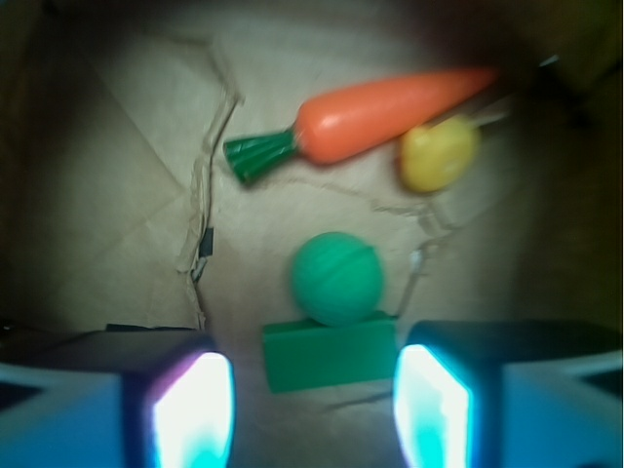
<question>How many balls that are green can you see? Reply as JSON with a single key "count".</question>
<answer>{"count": 1}</answer>
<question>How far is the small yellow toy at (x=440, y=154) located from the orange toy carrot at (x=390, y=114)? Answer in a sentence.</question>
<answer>The orange toy carrot at (x=390, y=114) lies at a distance from the small yellow toy at (x=440, y=154) of about 2.7 cm.</answer>
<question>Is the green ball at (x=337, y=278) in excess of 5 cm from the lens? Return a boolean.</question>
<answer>true</answer>
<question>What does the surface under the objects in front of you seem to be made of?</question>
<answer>Brown cardboard or paper</answer>
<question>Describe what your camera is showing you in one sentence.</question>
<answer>A toy carrot, a small yellow object, a green ball and a green block lie on a worn brown surface, with the gripper's two fingers visible at the bottom.</answer>
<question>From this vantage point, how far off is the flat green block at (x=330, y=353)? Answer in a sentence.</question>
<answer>The flat green block at (x=330, y=353) lies at roughly 14.4 cm from the camera.</answer>
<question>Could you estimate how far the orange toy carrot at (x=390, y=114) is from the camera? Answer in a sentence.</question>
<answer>Seen from the camera, the orange toy carrot at (x=390, y=114) lies at a depth of 13.4 cm.</answer>
